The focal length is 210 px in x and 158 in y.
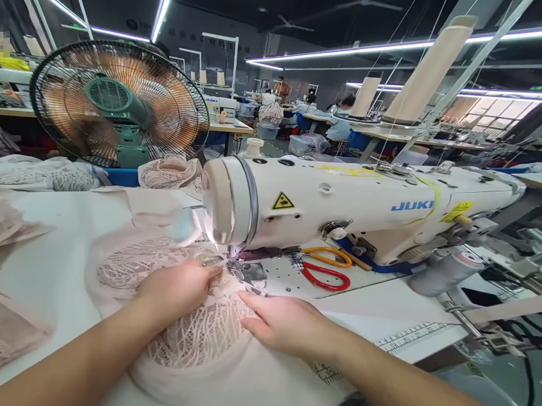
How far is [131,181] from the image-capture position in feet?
2.10

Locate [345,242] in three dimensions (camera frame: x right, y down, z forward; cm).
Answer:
(15.3, 10.9, 43.3)

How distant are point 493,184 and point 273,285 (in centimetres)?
38.6

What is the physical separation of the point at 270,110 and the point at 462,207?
4418mm

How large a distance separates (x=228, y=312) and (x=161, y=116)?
0.80 m

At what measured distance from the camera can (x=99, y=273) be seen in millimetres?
270

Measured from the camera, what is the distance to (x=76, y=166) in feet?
1.76

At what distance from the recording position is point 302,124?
3.82 meters

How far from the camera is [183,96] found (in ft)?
2.45

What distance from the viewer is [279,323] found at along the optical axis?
21.1 centimetres

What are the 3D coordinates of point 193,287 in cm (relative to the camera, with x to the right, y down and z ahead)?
(-9.0, 13.1, 23.3)

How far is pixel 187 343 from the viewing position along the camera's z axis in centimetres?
21.6

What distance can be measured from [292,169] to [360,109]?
422 millimetres

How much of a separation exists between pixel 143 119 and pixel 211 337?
75.9 cm

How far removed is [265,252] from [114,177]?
628mm

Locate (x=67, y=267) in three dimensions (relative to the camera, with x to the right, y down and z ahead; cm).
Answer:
(-29.7, 12.5, 28.5)

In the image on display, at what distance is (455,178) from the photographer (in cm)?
31.4

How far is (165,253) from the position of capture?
0.31 m
